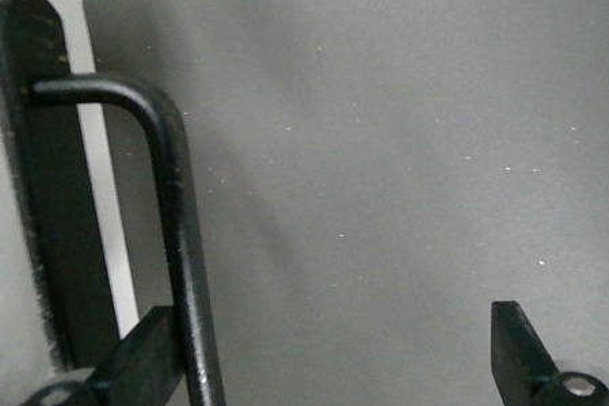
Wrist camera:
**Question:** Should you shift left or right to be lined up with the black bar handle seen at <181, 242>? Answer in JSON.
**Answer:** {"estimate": "left"}

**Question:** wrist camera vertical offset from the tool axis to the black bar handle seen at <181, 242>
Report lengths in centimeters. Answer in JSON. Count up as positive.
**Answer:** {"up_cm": 3.7}

